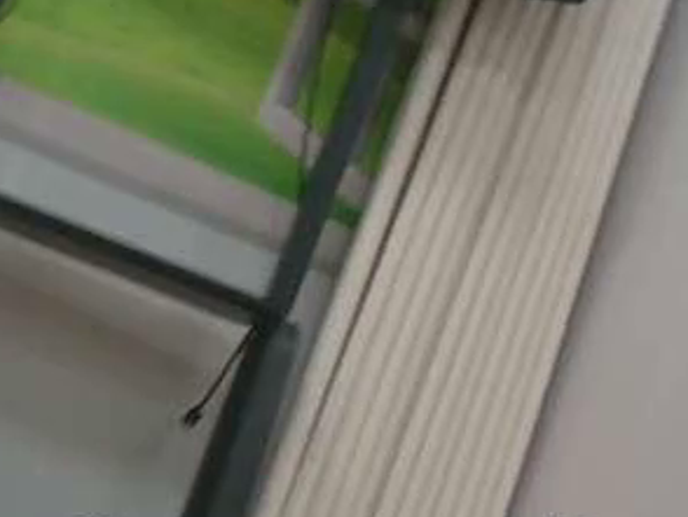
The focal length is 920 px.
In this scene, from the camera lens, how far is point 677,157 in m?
1.43

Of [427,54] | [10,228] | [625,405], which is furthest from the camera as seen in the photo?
[427,54]

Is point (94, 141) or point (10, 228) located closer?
point (10, 228)

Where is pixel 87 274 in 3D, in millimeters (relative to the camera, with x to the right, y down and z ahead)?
(-382, 25, 1348)

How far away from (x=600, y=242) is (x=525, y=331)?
0.695 feet

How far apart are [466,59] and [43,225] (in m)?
0.70

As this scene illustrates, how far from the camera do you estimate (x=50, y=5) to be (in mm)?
1352

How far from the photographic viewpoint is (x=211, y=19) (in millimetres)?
1432

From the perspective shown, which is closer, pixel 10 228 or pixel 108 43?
pixel 10 228

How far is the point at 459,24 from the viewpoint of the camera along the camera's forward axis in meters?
1.44

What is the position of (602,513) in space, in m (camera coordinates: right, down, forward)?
(0.350, 0.347, 1.240)

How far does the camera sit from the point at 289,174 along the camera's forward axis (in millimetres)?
1461

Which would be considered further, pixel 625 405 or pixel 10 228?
pixel 625 405

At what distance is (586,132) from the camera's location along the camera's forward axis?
1475 mm

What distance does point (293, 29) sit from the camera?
1.48 m

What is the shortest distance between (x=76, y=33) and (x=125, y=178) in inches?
8.81

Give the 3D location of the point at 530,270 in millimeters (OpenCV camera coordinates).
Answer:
(283, 20, 1428)

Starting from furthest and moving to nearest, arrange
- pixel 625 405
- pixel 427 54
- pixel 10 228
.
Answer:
pixel 427 54, pixel 625 405, pixel 10 228

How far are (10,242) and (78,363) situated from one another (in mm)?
204

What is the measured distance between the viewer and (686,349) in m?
1.24

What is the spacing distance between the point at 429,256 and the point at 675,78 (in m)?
0.51

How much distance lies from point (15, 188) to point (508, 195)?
0.74 meters

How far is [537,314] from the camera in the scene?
1.43 meters
